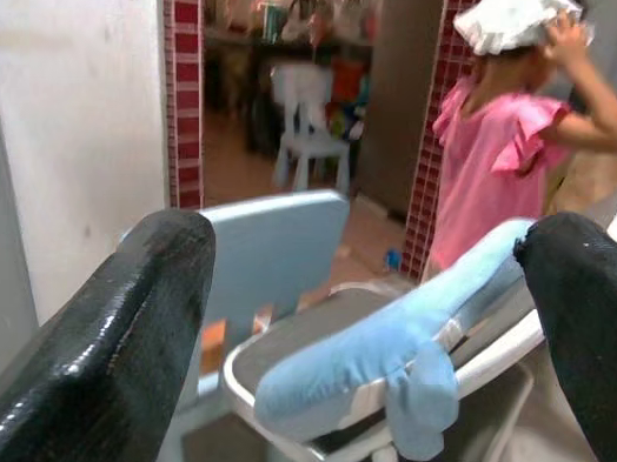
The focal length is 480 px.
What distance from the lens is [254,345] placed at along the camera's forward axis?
0.771m

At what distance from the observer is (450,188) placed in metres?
1.005

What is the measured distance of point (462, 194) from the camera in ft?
3.152

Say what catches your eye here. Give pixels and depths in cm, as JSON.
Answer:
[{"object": "blue-cushioned seat", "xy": [390, 343], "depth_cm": 45.1}]

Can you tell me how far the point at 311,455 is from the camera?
23.08 inches

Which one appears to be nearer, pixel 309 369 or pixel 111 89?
pixel 309 369

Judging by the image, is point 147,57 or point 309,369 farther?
point 147,57

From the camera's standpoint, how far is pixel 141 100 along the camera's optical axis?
86.7 centimetres

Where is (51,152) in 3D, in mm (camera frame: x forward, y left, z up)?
(817, 437, 135)

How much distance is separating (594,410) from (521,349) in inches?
13.33

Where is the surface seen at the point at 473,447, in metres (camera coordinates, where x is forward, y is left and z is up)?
(0.610, -0.213, -0.279)

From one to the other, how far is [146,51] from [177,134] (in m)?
0.159

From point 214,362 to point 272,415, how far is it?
0.920ft

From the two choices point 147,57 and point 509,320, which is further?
point 147,57

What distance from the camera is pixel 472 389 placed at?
15.96 inches

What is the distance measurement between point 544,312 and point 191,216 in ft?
0.240

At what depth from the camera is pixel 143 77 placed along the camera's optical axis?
33.62 inches

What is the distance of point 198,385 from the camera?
2.658ft
